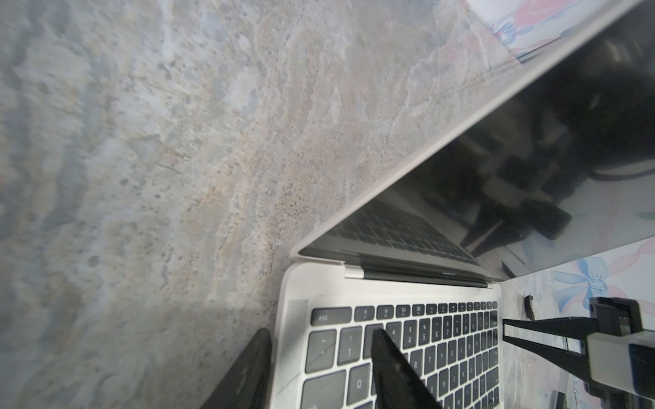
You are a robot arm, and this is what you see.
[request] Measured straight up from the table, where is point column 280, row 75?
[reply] About 0.000 m
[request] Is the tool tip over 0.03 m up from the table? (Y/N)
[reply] N
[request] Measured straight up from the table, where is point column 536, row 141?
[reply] About 0.085 m
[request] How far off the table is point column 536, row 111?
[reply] About 0.087 m
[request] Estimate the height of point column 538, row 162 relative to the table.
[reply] About 0.084 m
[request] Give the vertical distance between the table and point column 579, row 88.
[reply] About 0.093 m
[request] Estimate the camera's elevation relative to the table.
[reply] About 0.095 m
